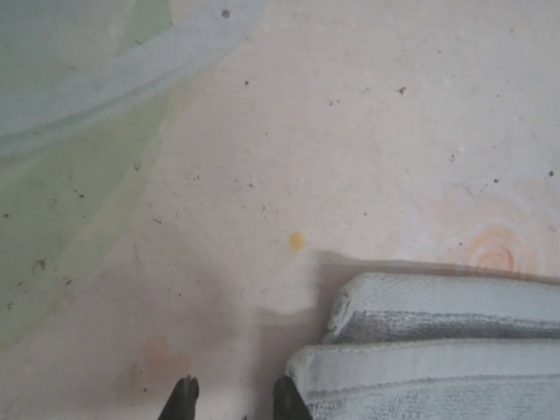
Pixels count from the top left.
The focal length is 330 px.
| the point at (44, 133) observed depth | 9.4 centimetres |
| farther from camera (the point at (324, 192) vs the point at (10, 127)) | the point at (324, 192) |
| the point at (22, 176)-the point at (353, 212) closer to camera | the point at (22, 176) |
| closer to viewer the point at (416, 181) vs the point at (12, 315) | the point at (12, 315) |
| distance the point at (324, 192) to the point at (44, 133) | 9.6 centimetres |
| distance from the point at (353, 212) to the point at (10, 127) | 11.8 centimetres |
